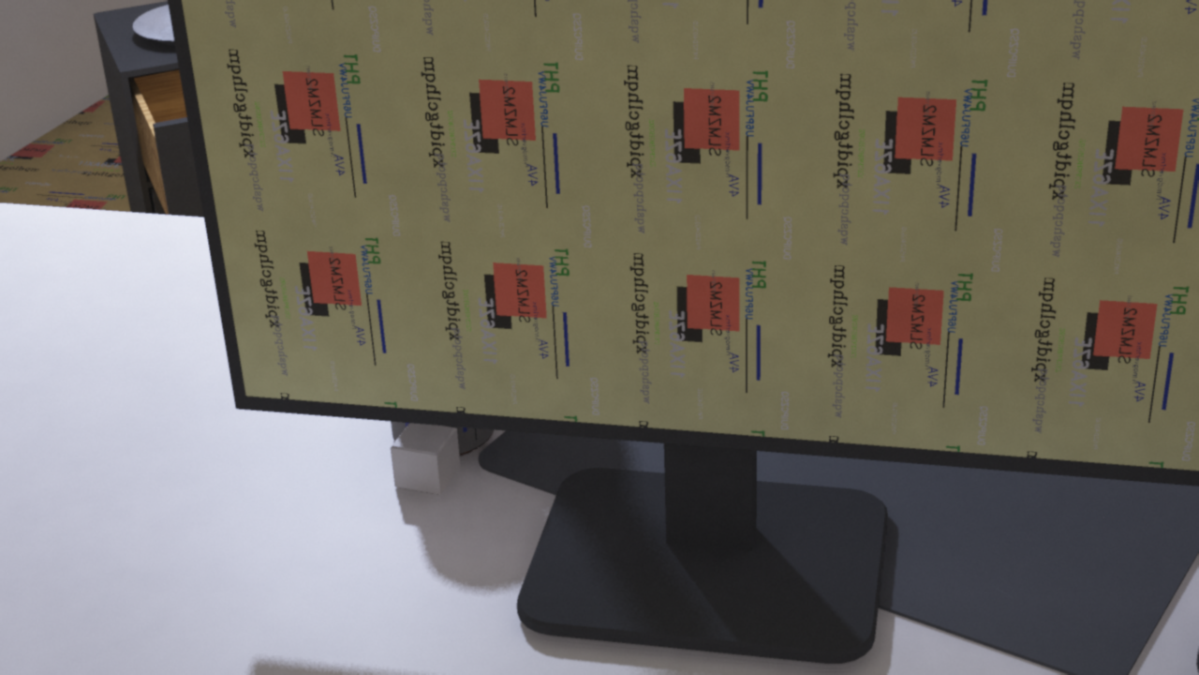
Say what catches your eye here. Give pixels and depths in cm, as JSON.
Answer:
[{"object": "monitor", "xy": [714, 262], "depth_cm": 103.8}]

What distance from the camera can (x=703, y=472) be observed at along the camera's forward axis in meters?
1.126

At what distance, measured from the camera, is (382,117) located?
1.033 metres

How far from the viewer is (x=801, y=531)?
45.91 inches

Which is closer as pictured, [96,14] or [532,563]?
[532,563]

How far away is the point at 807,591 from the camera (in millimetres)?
1113

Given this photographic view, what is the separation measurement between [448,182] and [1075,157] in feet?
1.151

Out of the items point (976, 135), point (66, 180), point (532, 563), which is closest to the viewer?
point (976, 135)

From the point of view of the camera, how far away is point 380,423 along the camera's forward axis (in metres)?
1.319

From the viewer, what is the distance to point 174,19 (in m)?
1.029

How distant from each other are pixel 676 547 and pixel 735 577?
4.9 cm

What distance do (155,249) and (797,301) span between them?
0.731 meters

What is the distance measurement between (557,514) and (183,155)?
3.761ft

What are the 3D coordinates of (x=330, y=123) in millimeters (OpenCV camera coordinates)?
(-155, -123, 1042)

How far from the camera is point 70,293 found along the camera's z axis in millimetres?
1508

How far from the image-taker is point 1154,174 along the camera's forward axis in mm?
959

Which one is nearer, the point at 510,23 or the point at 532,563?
the point at 510,23

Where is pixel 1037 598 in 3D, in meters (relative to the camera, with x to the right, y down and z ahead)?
(0.270, 0.161, 1.114)
